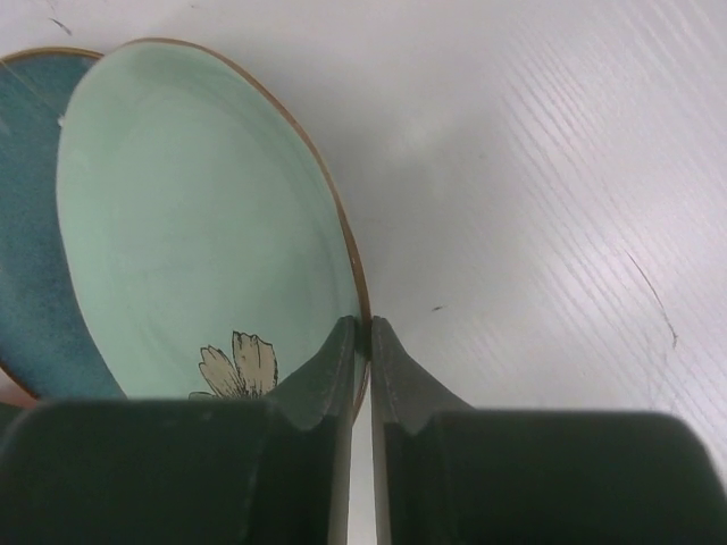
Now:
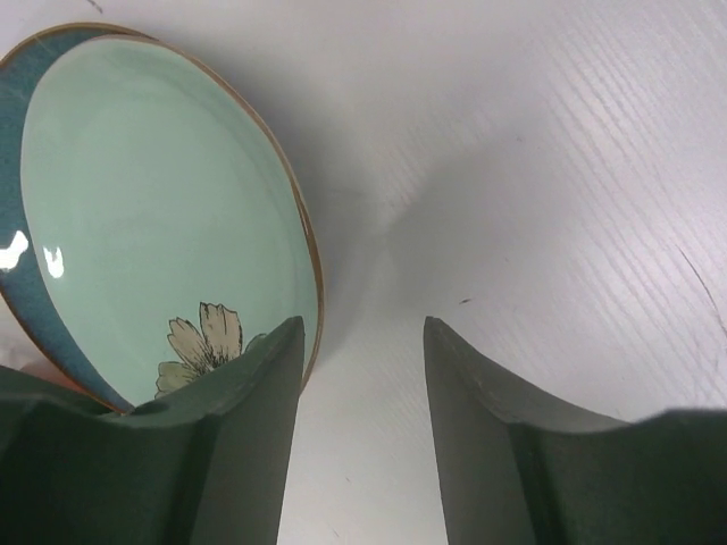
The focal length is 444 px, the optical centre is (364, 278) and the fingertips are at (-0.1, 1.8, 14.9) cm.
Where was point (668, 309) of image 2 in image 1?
[621, 309]
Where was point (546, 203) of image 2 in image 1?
[509, 216]
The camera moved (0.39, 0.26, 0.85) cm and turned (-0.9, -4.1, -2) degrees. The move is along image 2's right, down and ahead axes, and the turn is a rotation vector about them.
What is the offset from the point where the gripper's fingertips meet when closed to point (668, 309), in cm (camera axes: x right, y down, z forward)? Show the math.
Match in image 1: (621, 309)
Lens distortion: small
With the camera's turn undone = (621, 309) rotated by (0.9, 4.1, 2) degrees = (664, 313)
Disparity in x = 664 - 668 = -4 px, too small to triangulate
Depth by eye ~ 18.2 cm
Right of the camera = (x - centre x) * depth / focal length = (668 - 364) * 18.2 / 444 = 12.5 cm
Down from the camera = (y - centre y) * depth / focal length = (309 - 278) * 18.2 / 444 = 1.3 cm
Offset = (right, down, depth) - fingertips = (12.5, 1.3, 18.2) - (-0.1, 1.8, 14.9) = (12.6, -0.5, 3.3) cm
Between the fingers? no
